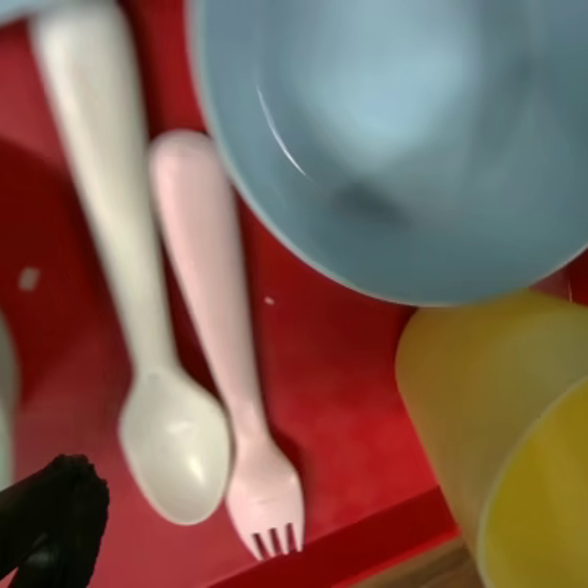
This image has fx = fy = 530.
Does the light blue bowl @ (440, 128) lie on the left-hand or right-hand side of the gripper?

Right.

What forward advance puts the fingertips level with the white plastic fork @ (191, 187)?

76 millimeters.

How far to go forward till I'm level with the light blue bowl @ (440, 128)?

100 millimeters.

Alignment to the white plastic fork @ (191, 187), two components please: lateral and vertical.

Left: 46 millimeters and up: 34 millimeters.

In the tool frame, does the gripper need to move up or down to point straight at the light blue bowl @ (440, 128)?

Up.

